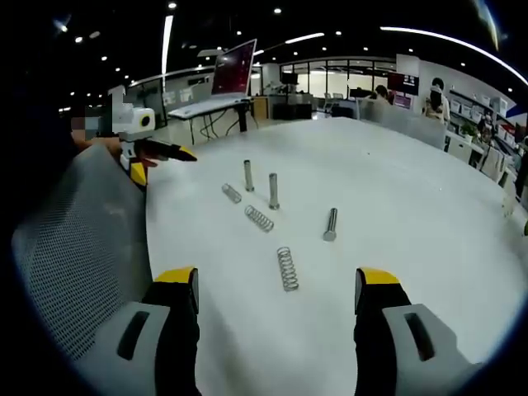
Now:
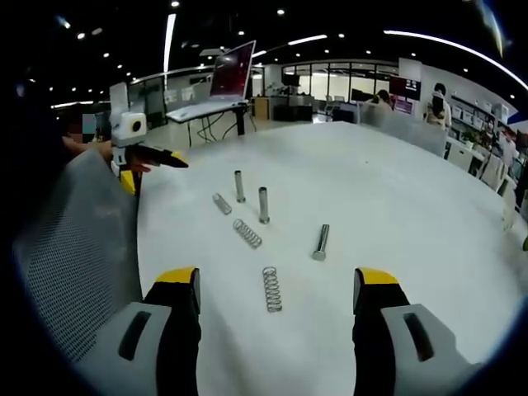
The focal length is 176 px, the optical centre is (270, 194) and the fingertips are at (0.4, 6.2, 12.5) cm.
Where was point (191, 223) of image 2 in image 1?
[202, 212]
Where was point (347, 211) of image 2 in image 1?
[353, 197]
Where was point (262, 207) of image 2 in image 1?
[272, 193]
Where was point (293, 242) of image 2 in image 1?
[303, 225]
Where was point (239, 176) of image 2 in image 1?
[248, 165]
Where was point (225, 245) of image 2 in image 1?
[237, 230]
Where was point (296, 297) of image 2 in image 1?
[308, 278]
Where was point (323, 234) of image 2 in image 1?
[332, 217]
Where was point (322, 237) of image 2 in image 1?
[331, 219]
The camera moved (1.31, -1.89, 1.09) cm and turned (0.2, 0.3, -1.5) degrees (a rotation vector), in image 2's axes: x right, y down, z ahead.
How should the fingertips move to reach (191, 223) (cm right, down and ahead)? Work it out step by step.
In image 1: (202, 212)
Lens distortion: too large to triangulate
Depth by eye ≈ 26.5 cm
Right of the camera ≈ -13.0 cm
Down from the camera ≈ 4.7 cm
From the fingertips = (right, down, depth) - fingertips = (-13.0, 4.7, 26.5) - (0.4, 6.2, 12.5) = (-13.4, -1.5, 14.0) cm
Would closing now pinch that exact spot? no
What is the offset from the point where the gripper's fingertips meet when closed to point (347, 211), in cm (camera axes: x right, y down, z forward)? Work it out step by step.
In image 1: (353, 197)
Lens distortion: too large to triangulate
Depth by eye ≈ 28.1 cm
Right of the camera ≈ 13.2 cm
Down from the camera ≈ 2.9 cm
From the fingertips = (right, down, depth) - fingertips = (13.2, 2.9, 28.1) - (0.4, 6.2, 12.5) = (12.8, -3.3, 15.6) cm
Would closing now pinch that exact spot? no
